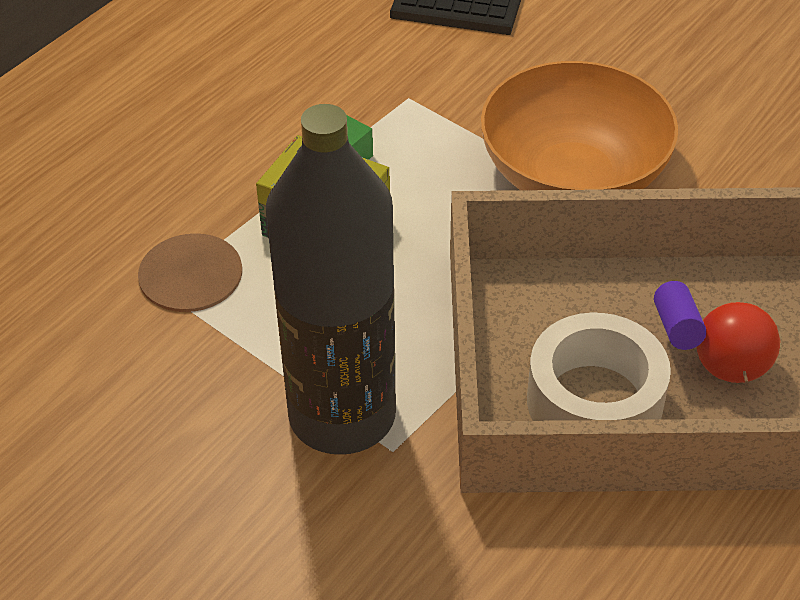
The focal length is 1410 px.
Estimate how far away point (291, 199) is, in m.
0.94
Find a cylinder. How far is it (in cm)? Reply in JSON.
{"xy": [679, 315], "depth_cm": 112.1}
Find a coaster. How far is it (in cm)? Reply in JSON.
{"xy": [190, 272], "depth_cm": 124.4}
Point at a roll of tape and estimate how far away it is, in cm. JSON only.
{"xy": [599, 350], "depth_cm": 115.5}
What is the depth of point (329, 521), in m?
1.07
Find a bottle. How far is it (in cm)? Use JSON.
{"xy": [334, 289], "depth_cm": 97.2}
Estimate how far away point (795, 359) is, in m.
1.17
